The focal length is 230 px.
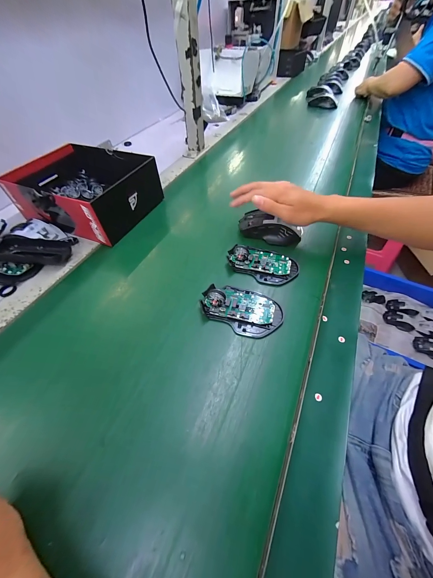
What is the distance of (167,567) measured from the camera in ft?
0.60

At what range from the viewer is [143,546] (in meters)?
0.19

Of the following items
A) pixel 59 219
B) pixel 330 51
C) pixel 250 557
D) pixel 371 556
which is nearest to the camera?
pixel 250 557

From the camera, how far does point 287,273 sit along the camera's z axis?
14.62 inches

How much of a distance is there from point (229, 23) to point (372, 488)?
1596 mm

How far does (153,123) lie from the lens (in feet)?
2.56

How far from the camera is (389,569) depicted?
11.14 inches

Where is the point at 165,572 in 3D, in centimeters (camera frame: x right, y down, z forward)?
(-4.0, 22.6, 18.1)

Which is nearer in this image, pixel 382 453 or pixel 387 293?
pixel 382 453

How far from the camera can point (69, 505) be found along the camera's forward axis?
212mm

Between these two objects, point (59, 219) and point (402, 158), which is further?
point (402, 158)

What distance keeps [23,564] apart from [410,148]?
1.37 meters

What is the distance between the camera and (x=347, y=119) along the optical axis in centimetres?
88.7

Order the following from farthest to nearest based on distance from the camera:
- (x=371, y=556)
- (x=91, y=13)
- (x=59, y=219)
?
1. (x=91, y=13)
2. (x=59, y=219)
3. (x=371, y=556)

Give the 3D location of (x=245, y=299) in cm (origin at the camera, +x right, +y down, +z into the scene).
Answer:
(4.4, 1.5, 34.1)

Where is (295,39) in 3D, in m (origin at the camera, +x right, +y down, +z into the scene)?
(0.505, -1.575, 1.478)

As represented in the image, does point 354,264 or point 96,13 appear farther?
point 96,13

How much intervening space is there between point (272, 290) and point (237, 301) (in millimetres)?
63

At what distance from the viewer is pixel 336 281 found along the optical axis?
36.4 centimetres

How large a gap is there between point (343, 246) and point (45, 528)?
523 millimetres

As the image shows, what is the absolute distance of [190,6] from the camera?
0.47m

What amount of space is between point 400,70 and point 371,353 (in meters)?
0.92

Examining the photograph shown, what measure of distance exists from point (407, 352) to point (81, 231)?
1098 mm
